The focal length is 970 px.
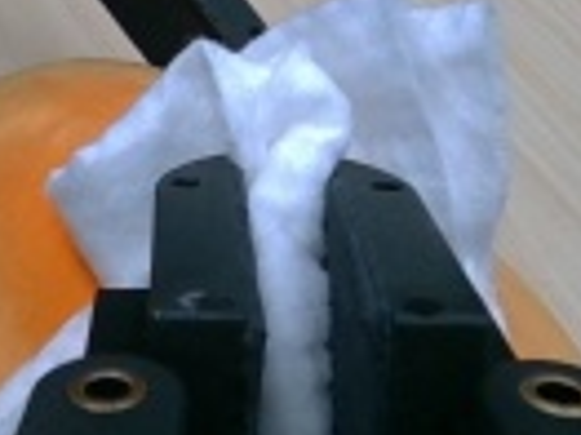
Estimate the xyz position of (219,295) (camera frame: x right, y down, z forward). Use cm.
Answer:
(-0.6, 0.6, 7.5)

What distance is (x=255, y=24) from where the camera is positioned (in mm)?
163

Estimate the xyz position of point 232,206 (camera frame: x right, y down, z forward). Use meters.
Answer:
(-0.006, -0.001, 0.090)

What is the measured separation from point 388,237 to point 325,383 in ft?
0.050

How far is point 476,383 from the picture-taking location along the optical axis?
0.073m

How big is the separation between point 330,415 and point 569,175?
23.7 cm

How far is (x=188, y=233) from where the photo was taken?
0.084 meters

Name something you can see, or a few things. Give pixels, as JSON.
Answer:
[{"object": "white wipe", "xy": [352, 108]}]

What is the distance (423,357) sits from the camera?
0.241ft

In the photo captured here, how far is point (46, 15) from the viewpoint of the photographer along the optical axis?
30.6 centimetres

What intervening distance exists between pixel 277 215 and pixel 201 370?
29mm

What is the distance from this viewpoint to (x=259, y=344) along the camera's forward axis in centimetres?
7.6

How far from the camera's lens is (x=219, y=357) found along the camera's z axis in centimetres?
7.2

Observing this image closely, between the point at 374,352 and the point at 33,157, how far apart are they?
0.208ft

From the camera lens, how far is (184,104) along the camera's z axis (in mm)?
113

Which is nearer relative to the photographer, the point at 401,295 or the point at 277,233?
the point at 401,295
